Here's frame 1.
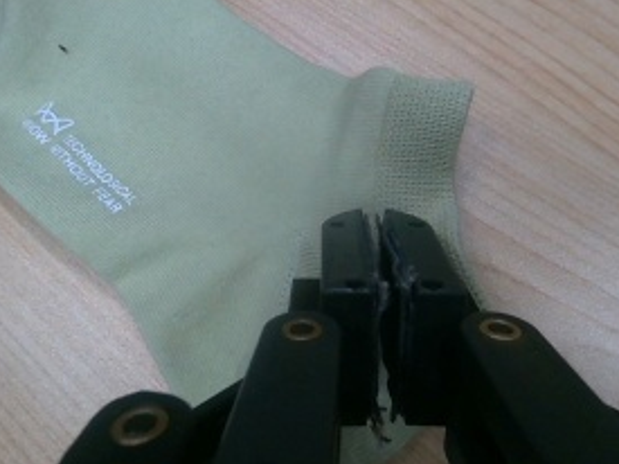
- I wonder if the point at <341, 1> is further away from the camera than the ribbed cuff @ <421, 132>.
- Yes.
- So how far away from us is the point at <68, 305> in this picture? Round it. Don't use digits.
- Twelve centimetres.
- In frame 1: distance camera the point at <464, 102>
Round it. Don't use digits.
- Twelve centimetres.
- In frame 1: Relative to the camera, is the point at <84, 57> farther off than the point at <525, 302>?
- Yes.
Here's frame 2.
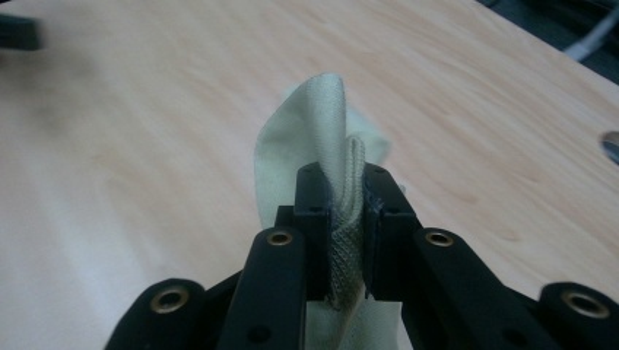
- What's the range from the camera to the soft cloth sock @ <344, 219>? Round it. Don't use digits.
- Nine centimetres.
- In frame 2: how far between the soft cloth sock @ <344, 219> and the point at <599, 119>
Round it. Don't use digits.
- Thirty-eight centimetres.
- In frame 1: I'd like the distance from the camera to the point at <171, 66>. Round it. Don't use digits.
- Thirteen centimetres.
